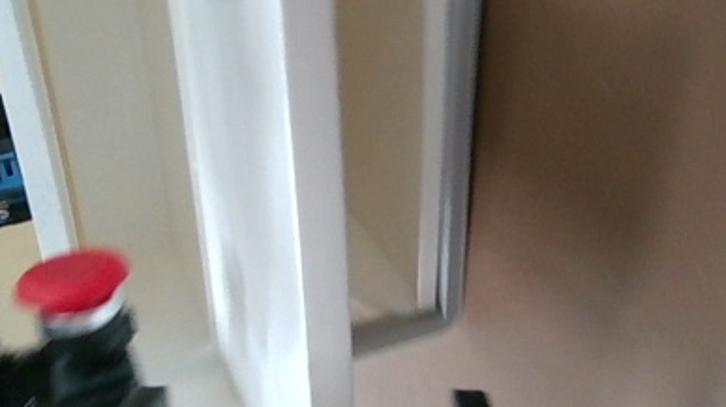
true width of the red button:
4 centimetres
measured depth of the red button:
26 centimetres
